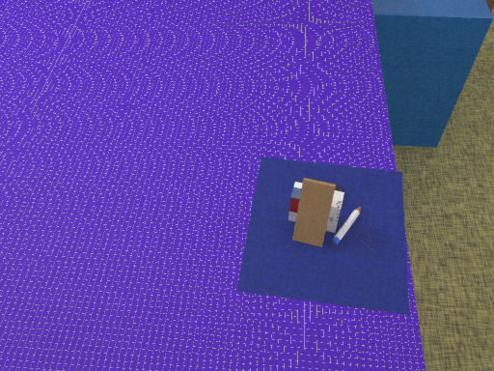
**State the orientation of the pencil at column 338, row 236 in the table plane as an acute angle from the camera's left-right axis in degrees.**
53

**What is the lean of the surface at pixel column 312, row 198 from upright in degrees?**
22

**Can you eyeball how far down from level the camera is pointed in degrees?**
52

